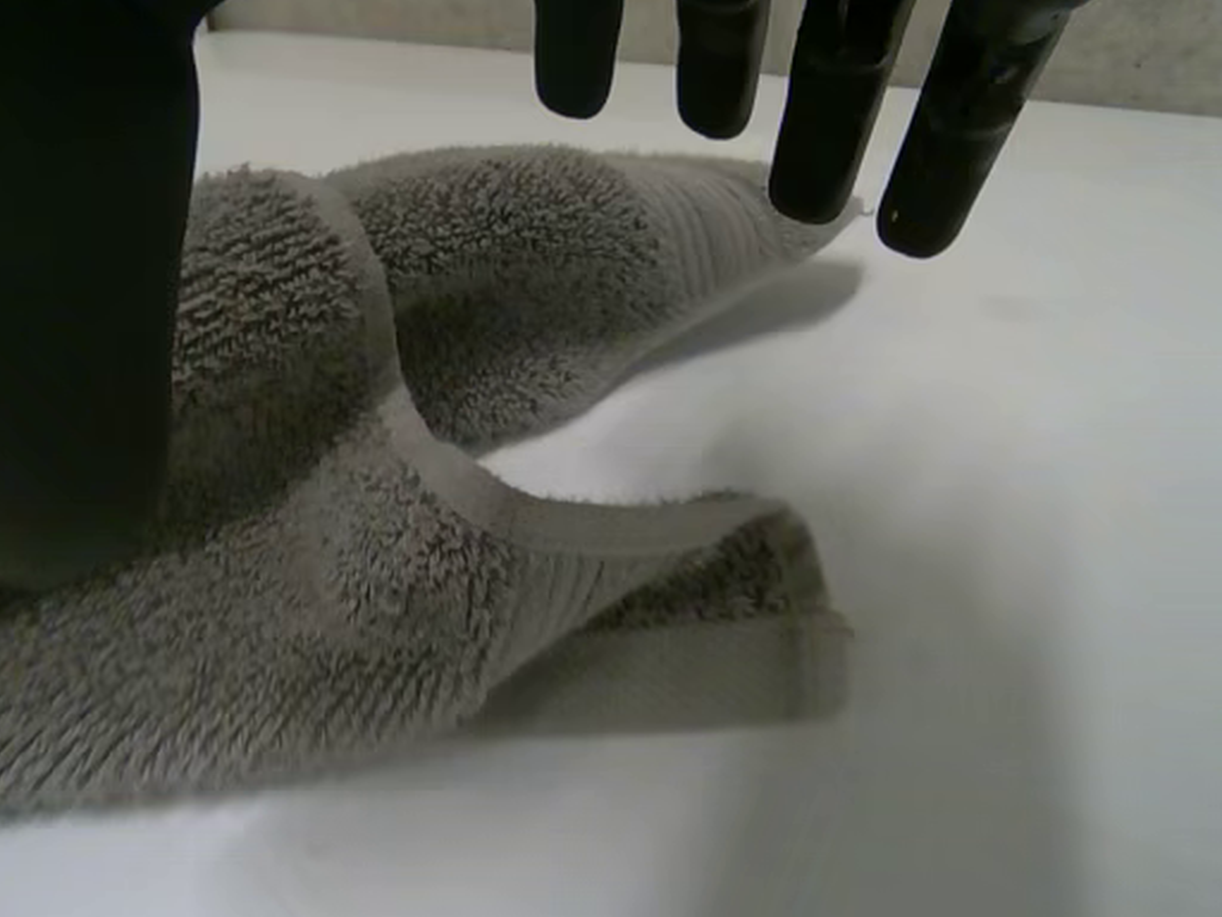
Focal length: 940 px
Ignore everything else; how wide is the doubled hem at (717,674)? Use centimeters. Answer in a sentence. The physical width of the doubled hem at (717,674) comes out to 2.2 centimeters.
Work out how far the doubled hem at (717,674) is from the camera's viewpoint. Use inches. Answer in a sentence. From the viewpoint of this photo, the doubled hem at (717,674) is 7.4 inches away.
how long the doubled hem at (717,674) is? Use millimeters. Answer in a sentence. In real life, the doubled hem at (717,674) is about 71 millimeters long.
